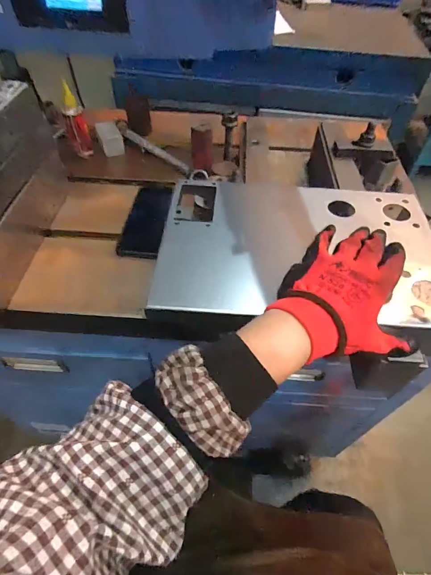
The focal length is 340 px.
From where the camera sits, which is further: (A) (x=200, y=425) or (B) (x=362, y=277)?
(B) (x=362, y=277)

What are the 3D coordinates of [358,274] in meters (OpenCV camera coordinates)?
(0.124, -0.011, 0.291)

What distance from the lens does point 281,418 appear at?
3.242ft

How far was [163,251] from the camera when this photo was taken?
1.197 feet

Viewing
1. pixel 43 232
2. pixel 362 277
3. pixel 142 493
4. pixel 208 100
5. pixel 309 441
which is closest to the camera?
pixel 142 493

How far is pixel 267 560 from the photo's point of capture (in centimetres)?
42.4

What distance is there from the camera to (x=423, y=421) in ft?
3.522

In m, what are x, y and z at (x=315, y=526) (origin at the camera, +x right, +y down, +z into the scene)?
(0.146, 0.349, 0.490)

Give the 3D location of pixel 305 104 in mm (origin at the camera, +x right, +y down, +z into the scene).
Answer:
(314, -636, 1166)

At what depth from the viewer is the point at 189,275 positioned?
0.379 meters

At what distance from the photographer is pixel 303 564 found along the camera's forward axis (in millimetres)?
434

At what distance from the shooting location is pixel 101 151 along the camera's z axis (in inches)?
27.90

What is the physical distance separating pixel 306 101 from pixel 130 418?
1.245m

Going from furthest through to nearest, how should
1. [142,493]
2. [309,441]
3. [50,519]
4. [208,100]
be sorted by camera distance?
1. [208,100]
2. [309,441]
3. [142,493]
4. [50,519]

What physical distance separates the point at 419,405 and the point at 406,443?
133 mm

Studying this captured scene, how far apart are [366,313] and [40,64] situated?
35.66 inches

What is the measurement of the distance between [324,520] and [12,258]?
23.28 inches

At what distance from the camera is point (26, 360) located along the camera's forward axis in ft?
1.891

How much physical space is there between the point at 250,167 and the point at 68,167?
15.31 inches

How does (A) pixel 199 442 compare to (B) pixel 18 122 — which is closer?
(A) pixel 199 442

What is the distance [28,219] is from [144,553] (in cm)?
47.1

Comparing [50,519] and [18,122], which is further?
[18,122]

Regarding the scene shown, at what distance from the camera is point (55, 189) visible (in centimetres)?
55.6
